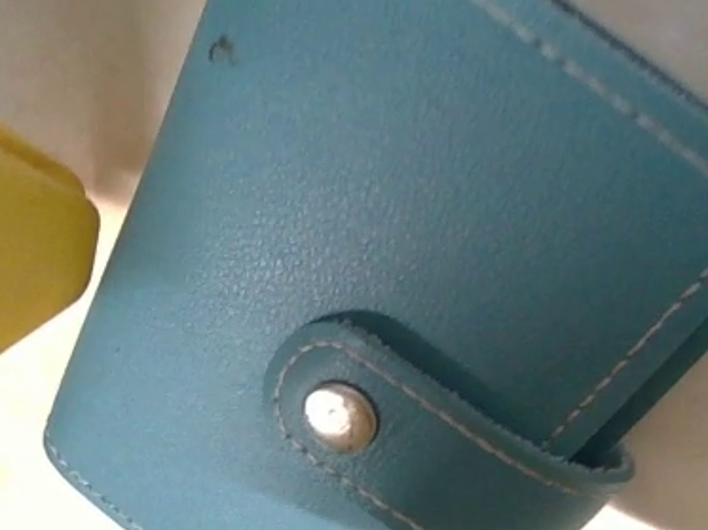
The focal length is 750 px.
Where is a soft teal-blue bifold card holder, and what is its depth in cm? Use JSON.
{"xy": [458, 238], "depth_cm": 8.5}
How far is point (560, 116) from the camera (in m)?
0.078
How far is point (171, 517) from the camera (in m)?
0.122
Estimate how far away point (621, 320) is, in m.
0.082
